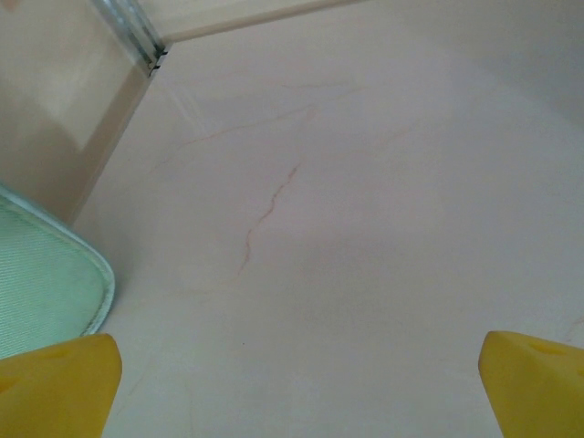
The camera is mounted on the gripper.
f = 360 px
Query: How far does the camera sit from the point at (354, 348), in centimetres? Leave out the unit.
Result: 19.2
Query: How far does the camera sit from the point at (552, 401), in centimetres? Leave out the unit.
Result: 6.9
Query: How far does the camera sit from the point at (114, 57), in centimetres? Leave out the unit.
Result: 46.2
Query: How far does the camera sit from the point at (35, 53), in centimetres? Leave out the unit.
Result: 36.7
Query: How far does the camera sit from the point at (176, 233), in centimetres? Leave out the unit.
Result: 27.7
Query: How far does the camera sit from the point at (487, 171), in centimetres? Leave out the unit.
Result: 22.6
